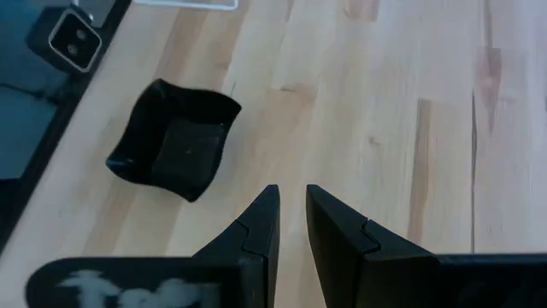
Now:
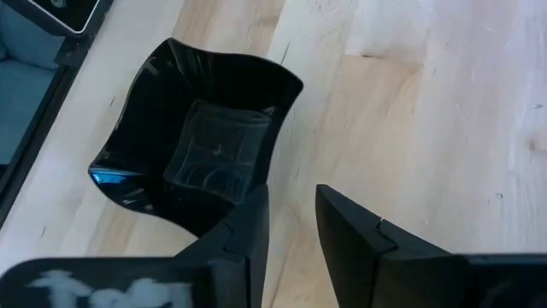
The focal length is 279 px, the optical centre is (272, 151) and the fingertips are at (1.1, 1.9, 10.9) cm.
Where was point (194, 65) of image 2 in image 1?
[174, 96]
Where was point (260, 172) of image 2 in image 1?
[215, 163]
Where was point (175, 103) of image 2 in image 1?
[161, 119]
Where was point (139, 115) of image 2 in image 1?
[140, 127]
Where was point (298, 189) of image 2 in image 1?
[241, 173]
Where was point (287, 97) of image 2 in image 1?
[232, 116]
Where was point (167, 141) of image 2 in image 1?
[156, 144]
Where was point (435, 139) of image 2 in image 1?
[321, 140]
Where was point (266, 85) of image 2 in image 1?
[220, 108]
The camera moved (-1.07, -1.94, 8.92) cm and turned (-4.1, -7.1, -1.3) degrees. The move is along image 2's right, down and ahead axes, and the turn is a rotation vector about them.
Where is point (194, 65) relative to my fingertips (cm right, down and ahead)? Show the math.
In image 1: (174, 96)
Lens distortion: small, but the parallax is too slight for a reliable depth
Depth ~ 15.7 cm
Right of the camera = (x - centre x) * depth / focal length = (194 - 272) * 15.7 / 279 = -4.4 cm
Down from the camera = (y - centre y) * depth / focal length = (65 - 151) * 15.7 / 279 = -4.8 cm
From the fingertips = (right, down, depth) - fingertips = (-4.4, -4.8, 15.7) - (1.1, 1.9, 10.9) = (-5.5, -6.7, 4.8) cm
Between the fingers? no
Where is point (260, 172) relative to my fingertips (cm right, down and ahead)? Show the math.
In image 1: (215, 163)
Lens distortion: small
Corrected for the turn = (215, 163) rotated by (4.1, 7.1, 1.3) degrees = (250, 142)
Parallax in y = 142 - 172 = -30 px
Pixels from centre = 142 - 151 = -9 px
Depth = (focal length * move down - pixels from centre * move ahead) / parallax = (279 * (-1.94) - (-9) * 8.92) / (-30) = (-541.26 - (-80.28)) / (-30) = -460.98 / (-30) = 15.4 cm
Right of the camera = (x - centre x) * depth / focal length = (260 - 272) * 15.4 / 279 = -0.7 cm
Down from the camera = (y - centre y) * depth / focal length = (172 - 151) * 15.4 / 279 = 1.2 cm
From the fingertips = (right, down, depth) - fingertips = (-0.7, 1.2, 15.4) - (1.1, 1.9, 10.9) = (-1.8, -0.7, 4.5) cm
Between the fingers? no
